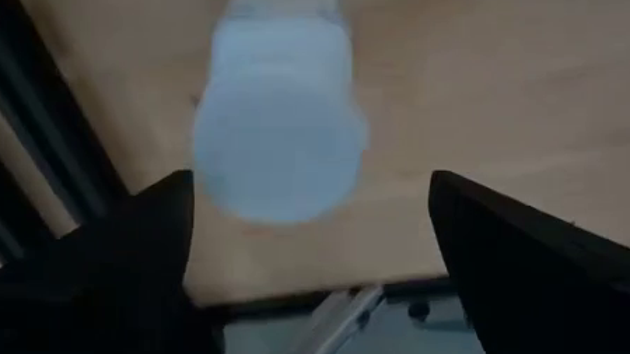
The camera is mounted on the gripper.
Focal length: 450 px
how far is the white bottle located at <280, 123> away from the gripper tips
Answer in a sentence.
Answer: The white bottle located at <280, 123> is located 21 millimeters from the end effector's fingertips.
